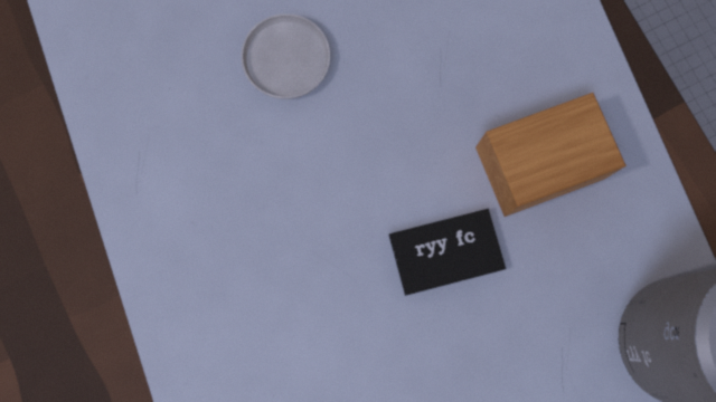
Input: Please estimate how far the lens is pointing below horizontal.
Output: 80 deg
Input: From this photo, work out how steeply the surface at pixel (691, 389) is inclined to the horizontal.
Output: 90 deg
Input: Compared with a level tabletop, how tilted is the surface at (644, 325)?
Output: 90 deg
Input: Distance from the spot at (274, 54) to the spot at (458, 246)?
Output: 163 mm
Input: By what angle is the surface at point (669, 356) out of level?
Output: 90 deg
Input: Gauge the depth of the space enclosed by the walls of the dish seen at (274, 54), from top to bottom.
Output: 7 mm
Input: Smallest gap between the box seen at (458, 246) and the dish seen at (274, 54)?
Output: 99 mm
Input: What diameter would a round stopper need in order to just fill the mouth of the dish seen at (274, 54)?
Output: 52 mm
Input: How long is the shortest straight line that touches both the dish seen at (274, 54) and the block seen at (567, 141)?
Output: 101 mm
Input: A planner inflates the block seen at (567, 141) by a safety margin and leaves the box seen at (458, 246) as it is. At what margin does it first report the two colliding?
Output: 8 mm
